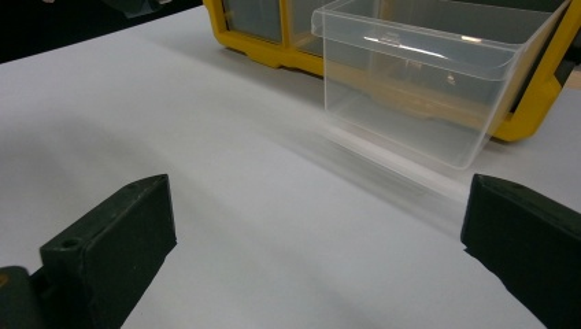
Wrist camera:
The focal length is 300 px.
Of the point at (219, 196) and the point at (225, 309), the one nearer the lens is the point at (225, 309).
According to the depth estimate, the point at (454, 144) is 19.0 centimeters from the camera.
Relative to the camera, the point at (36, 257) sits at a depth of 18.8 centimeters.
